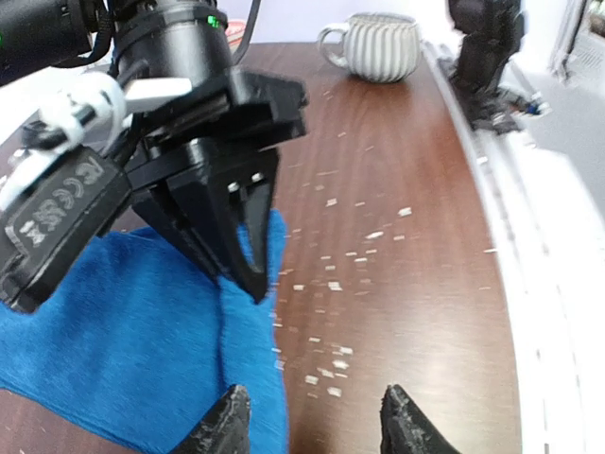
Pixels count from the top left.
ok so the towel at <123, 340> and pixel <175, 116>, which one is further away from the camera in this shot towel at <123, 340>
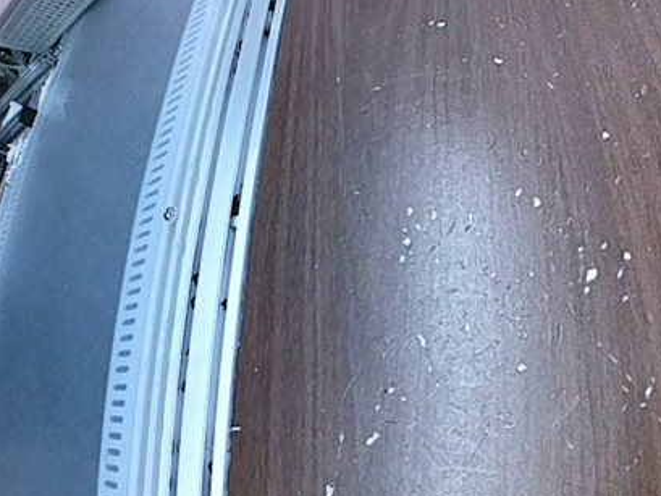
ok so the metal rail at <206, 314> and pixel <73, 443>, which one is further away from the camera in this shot pixel <73, 443>
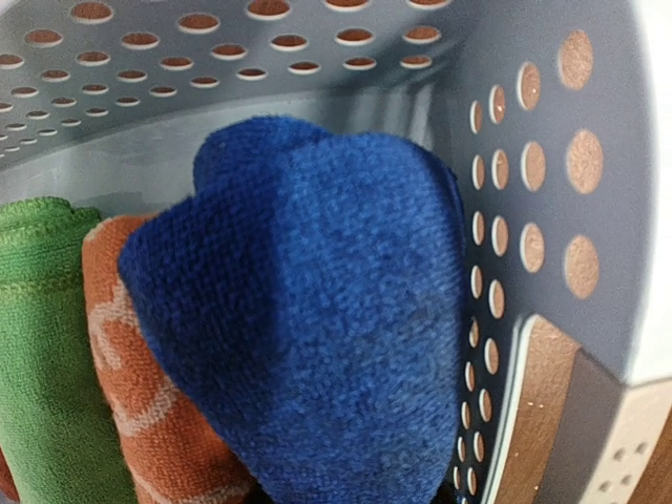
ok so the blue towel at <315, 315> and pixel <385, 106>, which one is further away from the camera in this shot pixel <385, 106>
